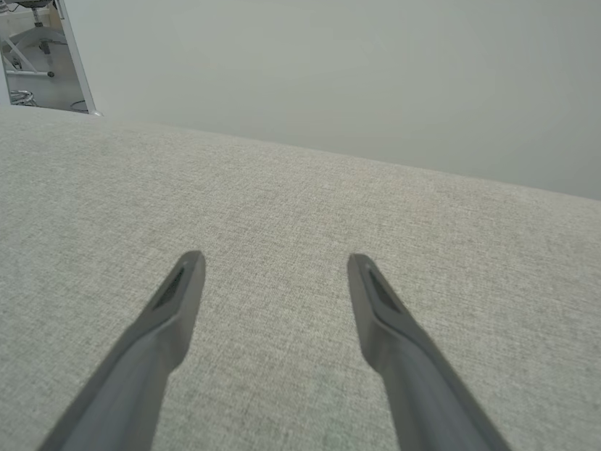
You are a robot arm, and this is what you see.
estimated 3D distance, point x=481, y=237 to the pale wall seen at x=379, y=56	13.0 inches
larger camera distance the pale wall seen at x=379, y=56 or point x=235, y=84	Point x=235, y=84
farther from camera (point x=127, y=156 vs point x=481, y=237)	Point x=127, y=156
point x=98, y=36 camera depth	24.4 inches
